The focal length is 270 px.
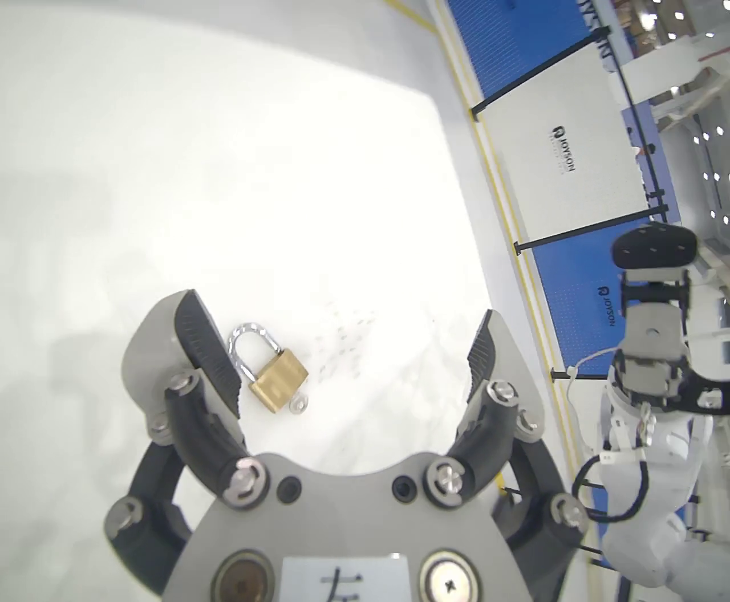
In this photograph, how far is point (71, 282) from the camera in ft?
0.52

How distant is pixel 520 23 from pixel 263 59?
3.16m

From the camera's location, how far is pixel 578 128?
215.6 cm

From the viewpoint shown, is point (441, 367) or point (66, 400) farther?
point (441, 367)

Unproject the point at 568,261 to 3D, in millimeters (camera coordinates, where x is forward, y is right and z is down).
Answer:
(2597, 2087, -406)

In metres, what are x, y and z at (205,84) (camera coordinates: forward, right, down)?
(0.227, -0.131, -0.191)

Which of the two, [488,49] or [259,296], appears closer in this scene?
[259,296]

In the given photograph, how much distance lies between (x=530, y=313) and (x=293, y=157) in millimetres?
3422

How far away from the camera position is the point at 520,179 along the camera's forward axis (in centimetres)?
260.4

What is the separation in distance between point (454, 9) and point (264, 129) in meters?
3.50

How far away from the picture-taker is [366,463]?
0.31m

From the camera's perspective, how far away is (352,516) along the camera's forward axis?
0.07 metres

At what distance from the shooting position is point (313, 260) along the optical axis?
0.943ft

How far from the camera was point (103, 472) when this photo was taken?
0.521 ft

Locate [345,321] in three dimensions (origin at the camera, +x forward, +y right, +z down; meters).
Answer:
(0.307, -0.010, 0.020)

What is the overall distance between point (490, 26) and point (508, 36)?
0.20 metres

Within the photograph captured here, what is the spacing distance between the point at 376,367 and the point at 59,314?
0.28m

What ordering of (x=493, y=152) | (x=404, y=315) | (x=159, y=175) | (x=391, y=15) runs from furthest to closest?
(x=493, y=152)
(x=391, y=15)
(x=404, y=315)
(x=159, y=175)

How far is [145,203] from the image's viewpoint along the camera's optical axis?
190 mm

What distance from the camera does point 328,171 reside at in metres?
0.32

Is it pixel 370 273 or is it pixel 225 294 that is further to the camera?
pixel 370 273

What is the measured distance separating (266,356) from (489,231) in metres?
2.81

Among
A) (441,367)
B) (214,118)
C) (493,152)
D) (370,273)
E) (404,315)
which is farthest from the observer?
(493,152)
